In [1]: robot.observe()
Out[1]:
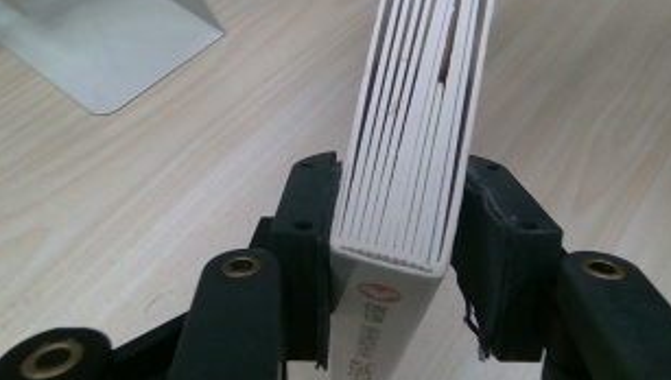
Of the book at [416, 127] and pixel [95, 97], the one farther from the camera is pixel [95, 97].
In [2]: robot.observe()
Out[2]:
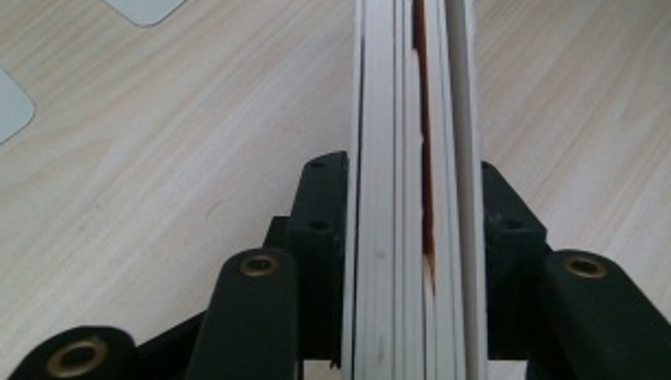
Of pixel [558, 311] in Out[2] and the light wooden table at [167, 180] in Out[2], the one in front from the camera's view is pixel [558, 311] in Out[2].
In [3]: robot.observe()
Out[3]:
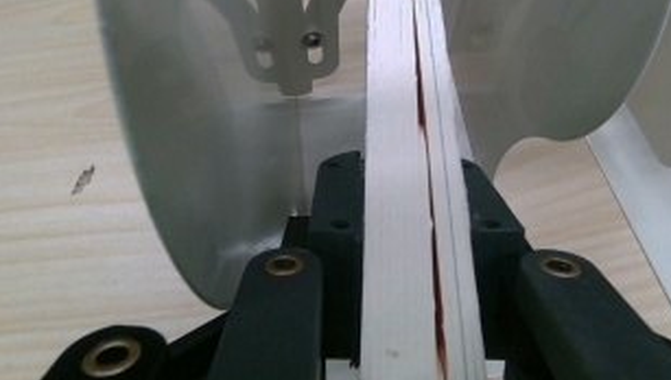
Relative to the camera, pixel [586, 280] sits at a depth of 7.0 centimetres.
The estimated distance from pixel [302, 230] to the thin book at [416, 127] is 2.9 centimetres.
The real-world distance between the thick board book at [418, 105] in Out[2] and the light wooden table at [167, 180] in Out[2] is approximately 15.2 centimetres.
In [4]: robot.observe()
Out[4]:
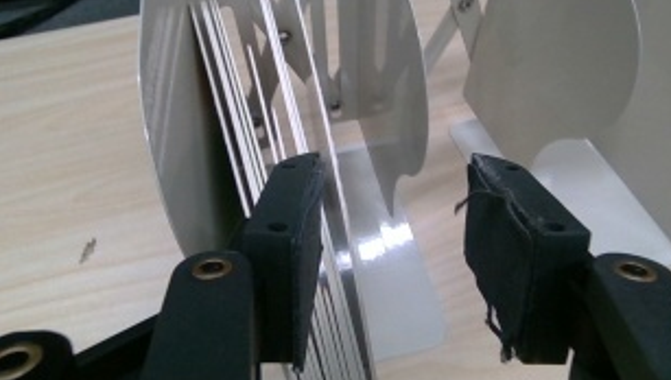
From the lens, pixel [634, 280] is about 6.6 centimetres away.
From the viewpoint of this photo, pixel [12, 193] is 30.6 centimetres away.
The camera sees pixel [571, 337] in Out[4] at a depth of 7.7 centimetres.
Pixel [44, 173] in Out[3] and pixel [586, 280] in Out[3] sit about 23.0 centimetres from each other.
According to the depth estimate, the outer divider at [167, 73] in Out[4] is 13.6 centimetres from the camera.
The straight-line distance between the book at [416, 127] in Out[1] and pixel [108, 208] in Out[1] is 17.6 centimetres.
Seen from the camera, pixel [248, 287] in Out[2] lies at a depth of 7.0 centimetres.
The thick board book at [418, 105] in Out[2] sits 8.3 centimetres from the camera.
